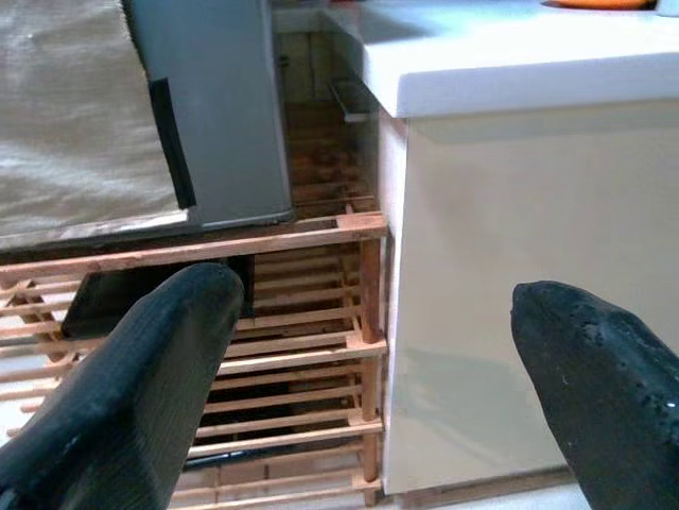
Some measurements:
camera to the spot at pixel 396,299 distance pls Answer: Around 48.0 cm.
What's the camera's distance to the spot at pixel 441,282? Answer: The depth is 46.4 cm.
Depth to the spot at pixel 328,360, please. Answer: 58.4 cm from the camera.
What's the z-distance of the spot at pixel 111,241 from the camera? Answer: I'd say 43.2 cm.
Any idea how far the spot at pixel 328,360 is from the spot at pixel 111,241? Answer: Looks like 30.7 cm.
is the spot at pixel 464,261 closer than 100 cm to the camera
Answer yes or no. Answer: Yes.
